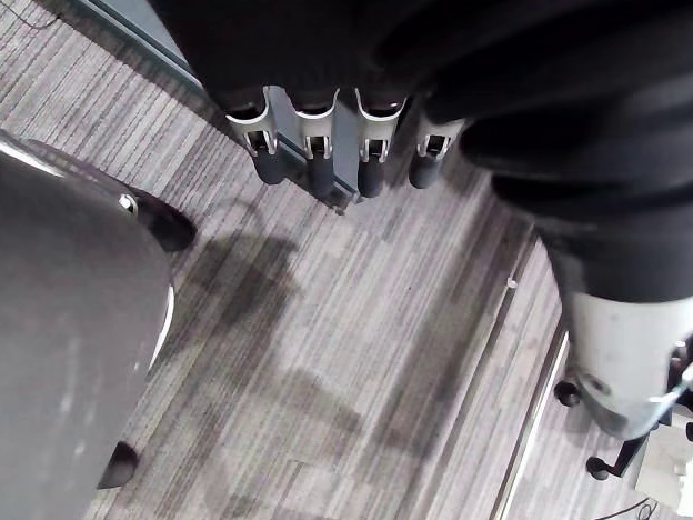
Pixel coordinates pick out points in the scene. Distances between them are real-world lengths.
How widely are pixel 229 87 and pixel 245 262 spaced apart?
1.678 feet

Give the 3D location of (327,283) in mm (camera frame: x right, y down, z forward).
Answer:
(-35, 45, 630)

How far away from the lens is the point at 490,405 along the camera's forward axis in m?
0.78

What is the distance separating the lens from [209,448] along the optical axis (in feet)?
1.82

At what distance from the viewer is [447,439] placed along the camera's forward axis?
0.73 m

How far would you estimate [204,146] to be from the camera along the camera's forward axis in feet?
1.80

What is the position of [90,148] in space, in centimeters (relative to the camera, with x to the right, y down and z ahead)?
(-35.8, -15.6, 49.4)

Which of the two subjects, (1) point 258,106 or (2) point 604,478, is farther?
(2) point 604,478

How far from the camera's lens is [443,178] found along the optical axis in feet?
2.37

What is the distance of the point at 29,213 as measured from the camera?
11.9 cm

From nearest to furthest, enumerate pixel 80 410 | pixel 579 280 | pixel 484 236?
pixel 579 280
pixel 80 410
pixel 484 236

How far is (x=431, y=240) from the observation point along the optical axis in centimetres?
71.5

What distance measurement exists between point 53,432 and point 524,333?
0.89 meters

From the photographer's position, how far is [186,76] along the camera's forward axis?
46.5 cm

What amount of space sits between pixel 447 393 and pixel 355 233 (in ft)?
1.34

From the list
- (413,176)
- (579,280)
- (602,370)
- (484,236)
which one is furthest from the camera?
(484,236)

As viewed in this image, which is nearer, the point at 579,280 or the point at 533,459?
the point at 579,280

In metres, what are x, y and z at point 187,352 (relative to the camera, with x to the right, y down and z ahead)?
(-0.252, 0.147, 0.544)

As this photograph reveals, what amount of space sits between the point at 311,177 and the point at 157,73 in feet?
1.62

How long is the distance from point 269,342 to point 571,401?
77.9 cm

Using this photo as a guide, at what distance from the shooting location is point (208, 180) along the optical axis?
550 millimetres

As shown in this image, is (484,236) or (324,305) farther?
(484,236)

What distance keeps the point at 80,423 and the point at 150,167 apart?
467mm
